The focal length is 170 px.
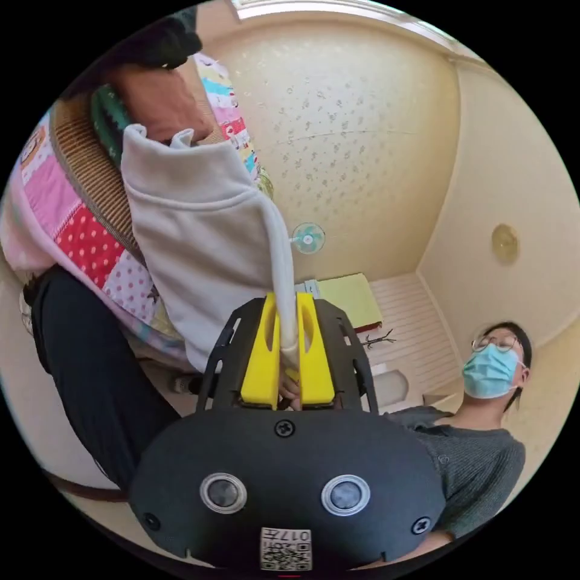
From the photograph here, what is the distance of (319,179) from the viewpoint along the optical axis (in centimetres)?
160.5

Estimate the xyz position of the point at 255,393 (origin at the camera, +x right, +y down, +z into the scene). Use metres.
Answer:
(-0.015, 0.040, 0.063)

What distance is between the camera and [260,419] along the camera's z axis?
0.048 m

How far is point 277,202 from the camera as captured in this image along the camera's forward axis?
5.831 ft

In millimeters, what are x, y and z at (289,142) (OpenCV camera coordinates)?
(-30, -1484, 1254)

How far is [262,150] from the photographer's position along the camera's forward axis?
128.6 centimetres

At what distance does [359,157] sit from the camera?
4.510 ft

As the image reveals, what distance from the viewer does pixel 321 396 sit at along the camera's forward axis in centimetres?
6.2

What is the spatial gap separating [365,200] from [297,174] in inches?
35.45

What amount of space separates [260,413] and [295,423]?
13mm

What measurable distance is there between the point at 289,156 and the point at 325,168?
1.321ft

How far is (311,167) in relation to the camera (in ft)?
4.860

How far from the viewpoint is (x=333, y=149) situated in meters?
1.321

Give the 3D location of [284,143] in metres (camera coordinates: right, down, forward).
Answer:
(-0.077, -1.478, 1.256)

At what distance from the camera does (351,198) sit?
179.2 cm

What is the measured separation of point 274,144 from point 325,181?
0.678 meters

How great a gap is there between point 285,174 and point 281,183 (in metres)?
0.118

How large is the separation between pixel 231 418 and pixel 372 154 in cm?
220.4
